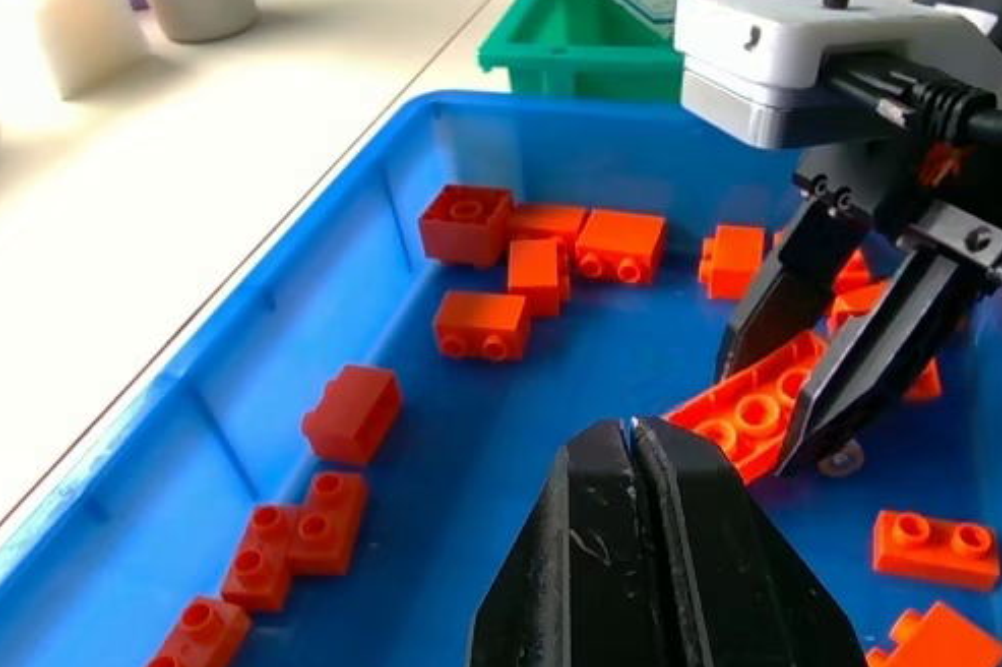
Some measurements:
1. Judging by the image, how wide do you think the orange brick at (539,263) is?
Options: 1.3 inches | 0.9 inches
0.9 inches
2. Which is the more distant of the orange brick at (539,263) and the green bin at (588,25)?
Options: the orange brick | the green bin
the green bin
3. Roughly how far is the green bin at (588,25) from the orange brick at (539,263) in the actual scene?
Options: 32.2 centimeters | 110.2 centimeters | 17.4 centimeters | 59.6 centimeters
17.4 centimeters
